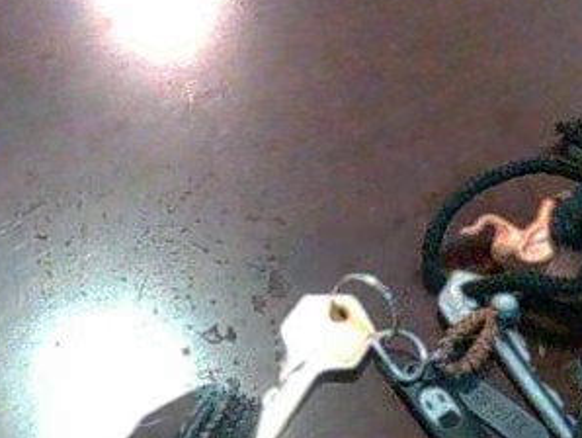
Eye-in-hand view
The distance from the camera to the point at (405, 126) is 248 millimeters.
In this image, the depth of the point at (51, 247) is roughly 204 millimeters.
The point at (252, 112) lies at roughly 243 millimeters from the camera.
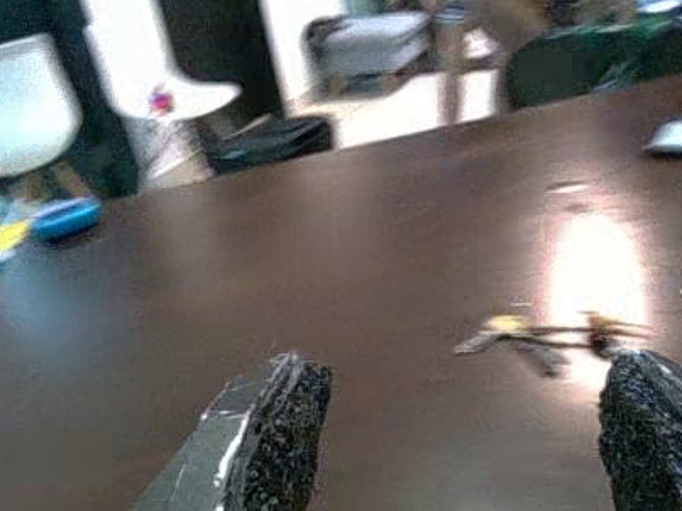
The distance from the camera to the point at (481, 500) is 310 millimeters.
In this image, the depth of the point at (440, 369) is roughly 404 millimeters.
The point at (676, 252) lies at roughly 471 millimeters from the camera.
